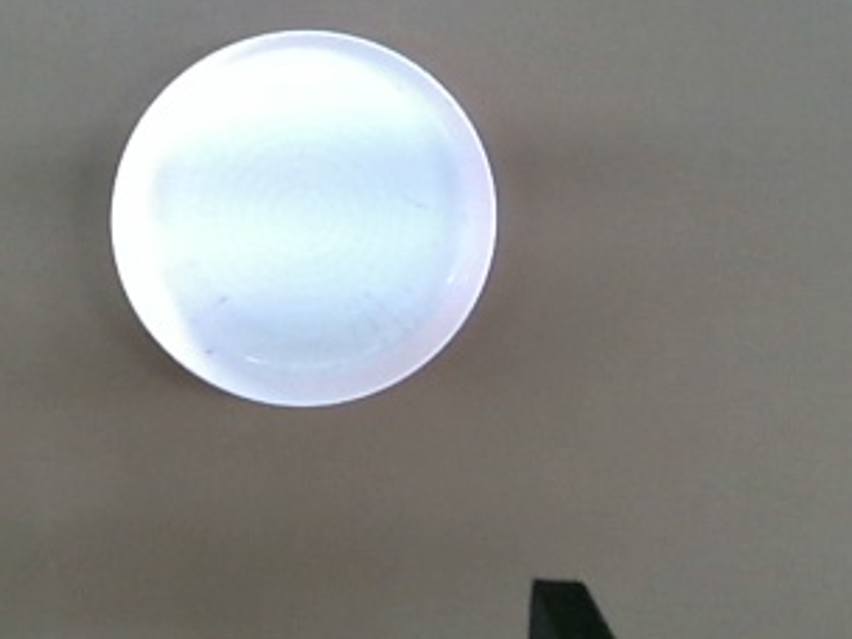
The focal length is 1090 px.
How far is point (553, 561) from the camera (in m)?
0.584
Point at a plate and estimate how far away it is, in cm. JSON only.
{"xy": [301, 194], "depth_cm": 53.5}
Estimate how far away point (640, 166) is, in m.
0.540
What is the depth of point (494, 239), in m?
0.528
